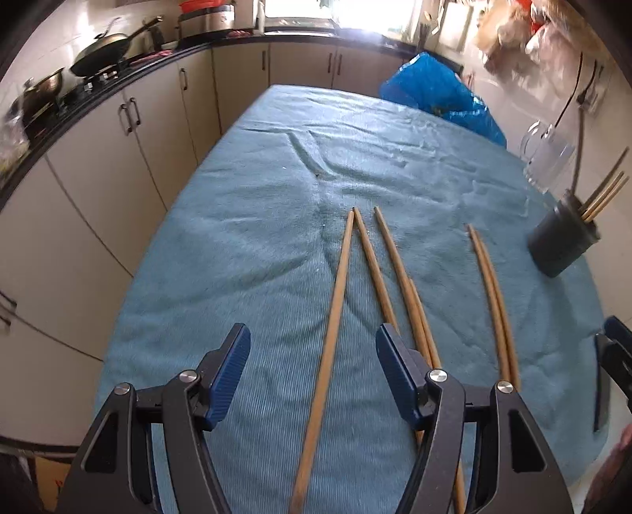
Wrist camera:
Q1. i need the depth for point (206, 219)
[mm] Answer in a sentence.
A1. The distance from the camera to point (206, 219) is 198 mm.

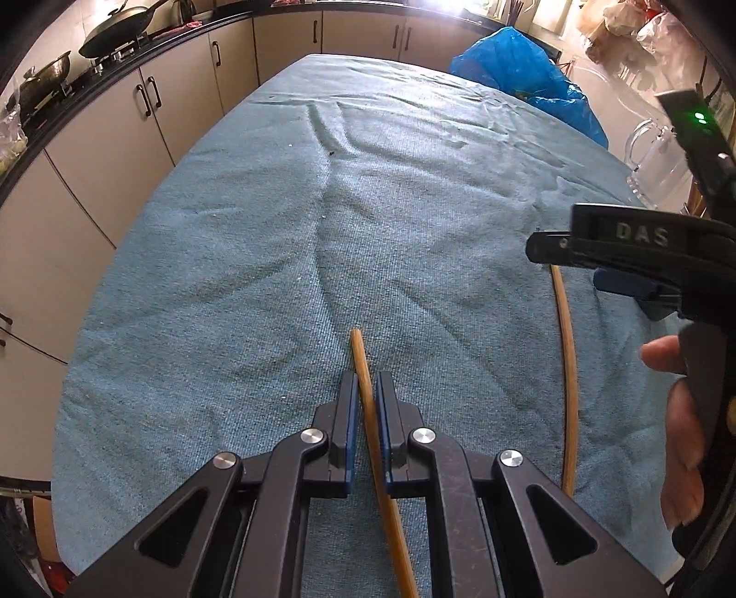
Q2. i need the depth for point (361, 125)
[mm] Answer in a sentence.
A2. The distance from the camera to point (361, 125) is 219 mm.

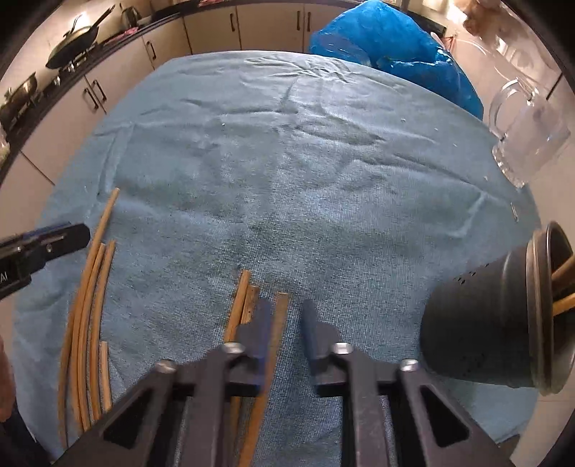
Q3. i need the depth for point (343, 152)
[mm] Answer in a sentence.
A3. The distance from the camera to point (343, 152) is 163 mm.

